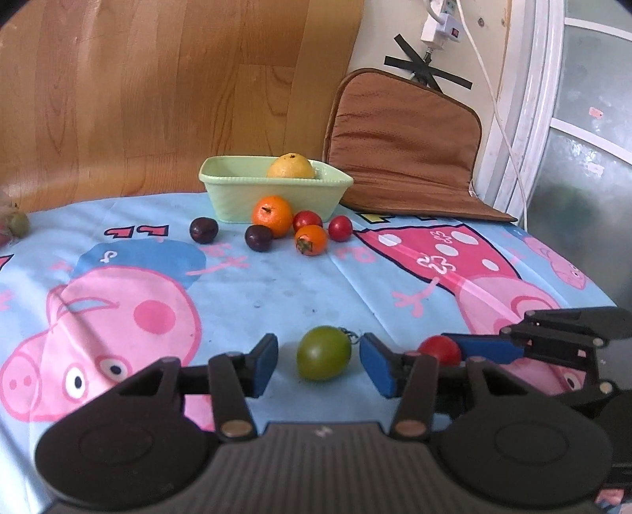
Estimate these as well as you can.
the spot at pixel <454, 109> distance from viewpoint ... 19.5 in
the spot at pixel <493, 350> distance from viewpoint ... 5.9 in
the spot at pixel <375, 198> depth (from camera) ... 16.6 in
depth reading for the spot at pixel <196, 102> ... 14.0 in
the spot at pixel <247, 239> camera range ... 9.9 in
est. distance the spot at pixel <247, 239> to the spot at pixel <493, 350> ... 8.2 in
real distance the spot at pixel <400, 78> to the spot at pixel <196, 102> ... 13.6 in
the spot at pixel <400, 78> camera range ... 16.9 in
